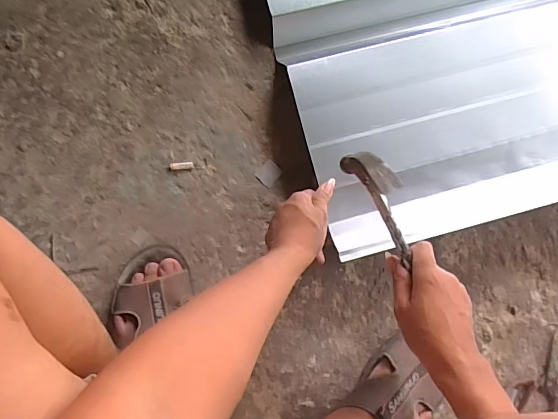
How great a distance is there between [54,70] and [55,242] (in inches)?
9.20

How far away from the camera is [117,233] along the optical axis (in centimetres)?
59.2

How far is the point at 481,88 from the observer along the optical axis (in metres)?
0.604

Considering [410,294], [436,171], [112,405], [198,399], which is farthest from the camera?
[436,171]

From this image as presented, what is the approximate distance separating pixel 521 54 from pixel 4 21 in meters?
0.717

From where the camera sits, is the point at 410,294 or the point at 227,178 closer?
the point at 410,294

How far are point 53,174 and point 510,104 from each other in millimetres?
630

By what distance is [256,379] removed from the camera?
588 mm

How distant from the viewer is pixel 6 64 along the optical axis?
0.588 m

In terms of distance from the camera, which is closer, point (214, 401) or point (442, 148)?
point (214, 401)

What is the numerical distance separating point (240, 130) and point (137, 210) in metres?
0.179

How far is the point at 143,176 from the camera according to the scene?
0.598 meters

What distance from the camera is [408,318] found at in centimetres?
45.0

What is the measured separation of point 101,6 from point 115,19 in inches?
1.03

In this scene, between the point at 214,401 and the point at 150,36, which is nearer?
the point at 214,401

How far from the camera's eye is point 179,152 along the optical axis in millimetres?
603

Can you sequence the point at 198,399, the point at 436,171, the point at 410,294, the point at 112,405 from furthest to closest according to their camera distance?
the point at 436,171 > the point at 410,294 > the point at 198,399 > the point at 112,405

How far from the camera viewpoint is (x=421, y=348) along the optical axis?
43.9 centimetres

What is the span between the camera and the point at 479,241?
0.633 m

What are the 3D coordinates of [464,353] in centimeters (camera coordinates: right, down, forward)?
(18.2, 14.1, 42.8)

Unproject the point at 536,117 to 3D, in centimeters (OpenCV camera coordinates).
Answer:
(36.3, -12.9, 61.4)

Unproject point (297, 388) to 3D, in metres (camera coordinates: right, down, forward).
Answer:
(0.025, 0.245, 0.597)

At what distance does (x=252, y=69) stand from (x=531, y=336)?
0.556 meters
